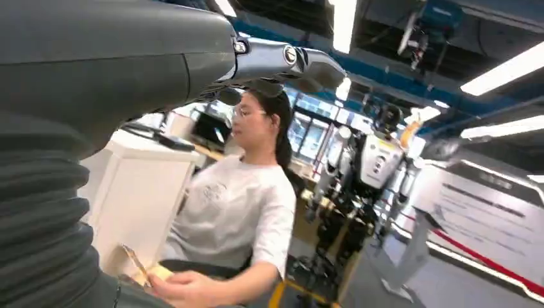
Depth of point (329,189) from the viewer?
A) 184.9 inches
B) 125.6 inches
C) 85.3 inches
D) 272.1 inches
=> C)
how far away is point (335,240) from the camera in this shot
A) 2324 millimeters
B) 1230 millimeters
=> A)
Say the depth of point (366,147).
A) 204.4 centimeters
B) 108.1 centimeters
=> A)
